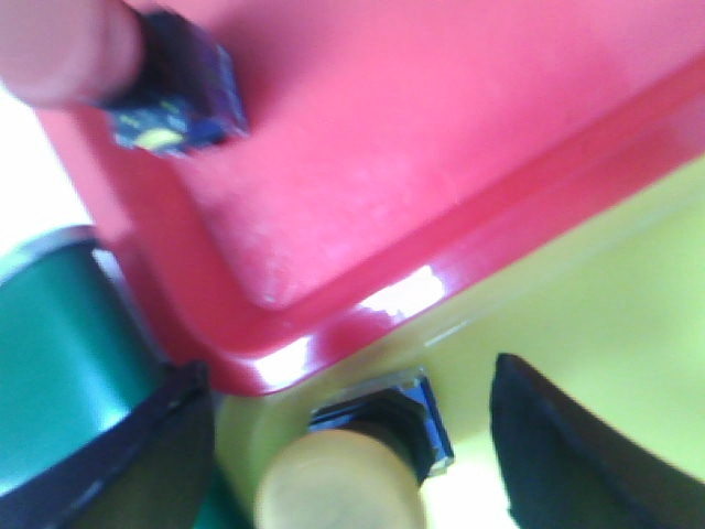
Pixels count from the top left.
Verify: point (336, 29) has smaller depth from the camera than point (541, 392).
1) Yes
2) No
2
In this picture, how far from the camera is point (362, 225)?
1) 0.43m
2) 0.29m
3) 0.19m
3
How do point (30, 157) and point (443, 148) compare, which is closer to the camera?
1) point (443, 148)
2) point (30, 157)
1
